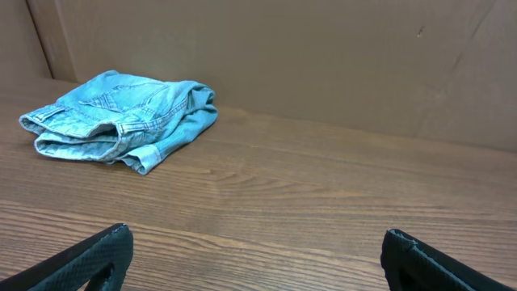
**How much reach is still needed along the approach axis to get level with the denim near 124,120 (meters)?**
0.263 m

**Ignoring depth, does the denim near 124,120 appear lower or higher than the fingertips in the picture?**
Higher

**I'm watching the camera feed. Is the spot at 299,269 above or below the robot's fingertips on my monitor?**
Below

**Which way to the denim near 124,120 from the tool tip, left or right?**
Left

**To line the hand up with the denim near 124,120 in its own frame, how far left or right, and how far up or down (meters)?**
0.183 m to the left, then 0.052 m down

